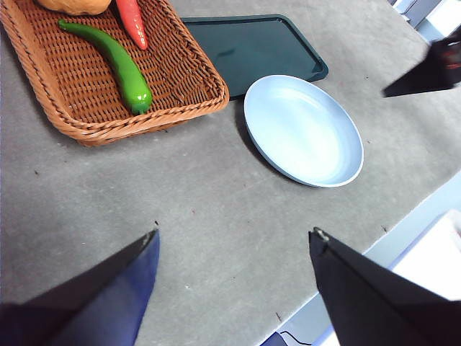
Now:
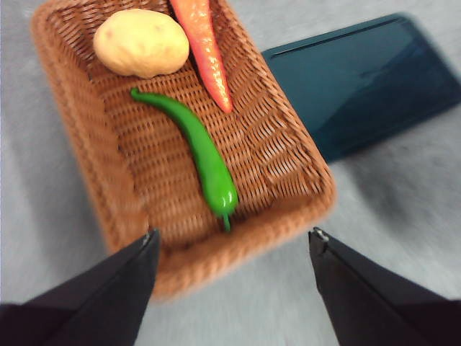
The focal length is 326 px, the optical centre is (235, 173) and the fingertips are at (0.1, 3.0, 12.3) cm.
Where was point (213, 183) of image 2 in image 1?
[130, 84]
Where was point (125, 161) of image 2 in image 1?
[52, 70]
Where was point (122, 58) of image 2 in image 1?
out of view
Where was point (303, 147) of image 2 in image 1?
[204, 66]
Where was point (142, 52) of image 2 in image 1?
out of view
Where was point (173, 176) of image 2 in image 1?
[95, 85]
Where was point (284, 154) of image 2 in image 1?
[190, 74]
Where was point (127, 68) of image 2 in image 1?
[56, 1]
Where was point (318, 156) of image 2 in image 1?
[215, 72]
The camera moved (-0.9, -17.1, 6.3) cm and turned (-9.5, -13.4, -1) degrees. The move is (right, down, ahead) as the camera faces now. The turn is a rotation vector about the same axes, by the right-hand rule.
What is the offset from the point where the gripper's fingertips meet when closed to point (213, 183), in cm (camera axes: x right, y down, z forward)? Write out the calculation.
Match in image 1: (130, 84)
Lens distortion: small
Without the rotation = (130, 84) rotated by (9.5, 13.4, 1) degrees = (208, 27)
Disparity in y = 27 - 183 = -156 px
Pixels from centre = 27 - 173 = -146 px
Depth = (focal length * move down - pixels from centre * move ahead) / disparity = (326 * (-17.1) - (-146) * 6.3) / (-156) = (-5574.6 - (-919.8)) / (-156) = -4654.8 / (-156) = 29.8 cm
Right of the camera = (x - centre x) * depth / focal length = (213 - 235) * 29.8 / 326 = -2.0 cm
Down from the camera = (y - centre y) * depth / focal length = (183 - 173) * 29.8 / 326 = 0.9 cm
From the fingertips = (right, down, depth) - fingertips = (-2.0, 0.9, 29.8) - (0.1, 3.0, 12.3) = (-2.1, -2.1, 17.5) cm
Is that point where the fingertips would close? no
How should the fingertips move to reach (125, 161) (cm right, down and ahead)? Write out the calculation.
Match in image 1: (52, 70)
Lens distortion: small
Without the rotation = (52, 70) rotated by (9.5, 13.4, 1) degrees = (136, 18)
Disparity in y = 18 - 161 = -143 px
Pixels from centre = 18 - 173 = -155 px
Depth = (focal length * move down - pixels from centre * move ahead) / disparity = (326 * (-17.1) - (-155) * 6.3) / (-143) = (-5574.6 - (-976.5)) / (-143) = -4598.1 / (-143) = 32.2 cm
Right of the camera = (x - centre x) * depth / focal length = (125 - 235) * 32.2 / 326 = -10.9 cm
Down from the camera = (y - centre y) * depth / focal length = (161 - 173) * 32.2 / 326 = -1.2 cm
From the fingertips = (right, down, depth) - fingertips = (-10.9, -1.2, 32.2) - (0.1, 3.0, 12.3) = (-11.0, -4.2, 19.9) cm
Is that point where the fingertips would close? no
